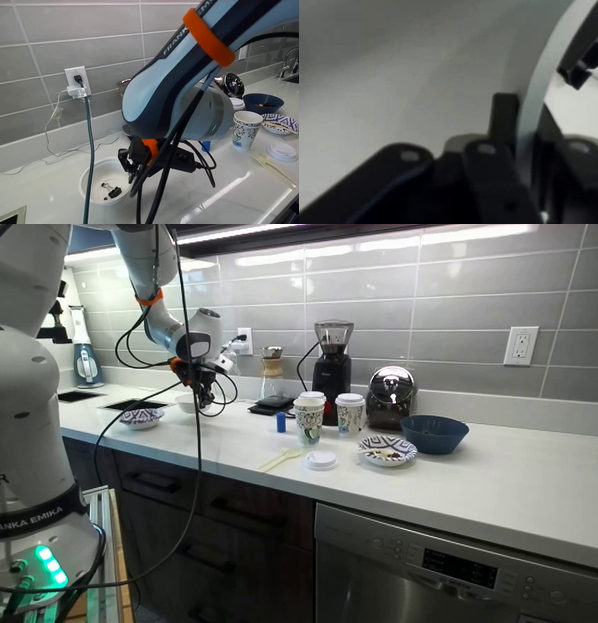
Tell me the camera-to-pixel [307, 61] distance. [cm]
19.2 centimeters
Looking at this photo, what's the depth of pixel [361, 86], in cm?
20.7 centimeters
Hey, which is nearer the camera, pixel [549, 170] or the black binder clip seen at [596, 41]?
pixel [549, 170]
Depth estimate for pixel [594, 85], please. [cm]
23.4 centimeters
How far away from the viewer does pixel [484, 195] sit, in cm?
10.4 centimeters
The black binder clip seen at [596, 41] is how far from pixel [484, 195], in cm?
12.7 centimeters
